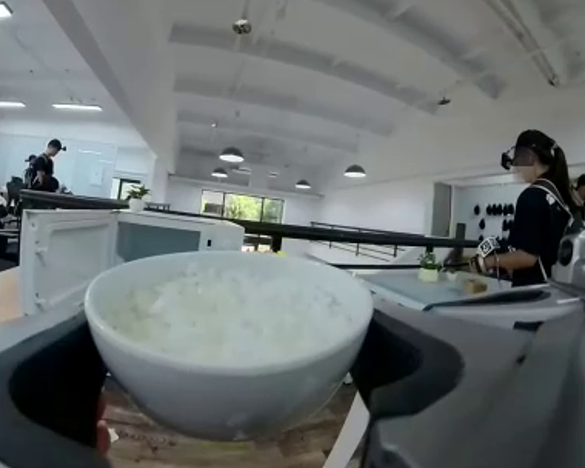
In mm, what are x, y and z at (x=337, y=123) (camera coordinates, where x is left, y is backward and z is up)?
(-1163, -5222, 2542)

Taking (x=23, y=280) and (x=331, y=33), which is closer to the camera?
(x=23, y=280)

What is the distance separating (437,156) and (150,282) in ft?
21.790

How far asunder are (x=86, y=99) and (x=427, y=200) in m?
8.227

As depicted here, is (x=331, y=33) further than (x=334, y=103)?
No

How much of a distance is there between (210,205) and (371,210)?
446.7 cm

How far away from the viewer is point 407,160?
18.895ft

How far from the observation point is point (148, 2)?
1422mm

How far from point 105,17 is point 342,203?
683.6 cm

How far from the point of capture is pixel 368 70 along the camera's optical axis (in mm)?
3665

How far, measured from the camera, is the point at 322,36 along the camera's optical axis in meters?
2.768

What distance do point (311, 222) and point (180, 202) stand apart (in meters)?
3.912

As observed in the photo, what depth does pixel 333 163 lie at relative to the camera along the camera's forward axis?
687.4 centimetres

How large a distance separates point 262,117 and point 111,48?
13.088ft

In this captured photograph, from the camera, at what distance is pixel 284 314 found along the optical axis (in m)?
0.107

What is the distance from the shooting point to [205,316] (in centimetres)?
9.9

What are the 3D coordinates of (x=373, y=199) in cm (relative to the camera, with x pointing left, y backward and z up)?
(-226.7, -655.6, 91.6)

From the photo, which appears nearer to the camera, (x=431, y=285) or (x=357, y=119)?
(x=431, y=285)

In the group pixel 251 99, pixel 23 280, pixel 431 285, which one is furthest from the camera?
pixel 251 99

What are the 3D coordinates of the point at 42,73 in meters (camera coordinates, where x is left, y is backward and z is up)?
(4.408, -1.992, 2.867)

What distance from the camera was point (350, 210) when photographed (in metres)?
6.935

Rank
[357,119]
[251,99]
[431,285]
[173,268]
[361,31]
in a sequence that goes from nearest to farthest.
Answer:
[173,268] < [431,285] < [361,31] < [251,99] < [357,119]

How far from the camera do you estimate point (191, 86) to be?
144.95 inches
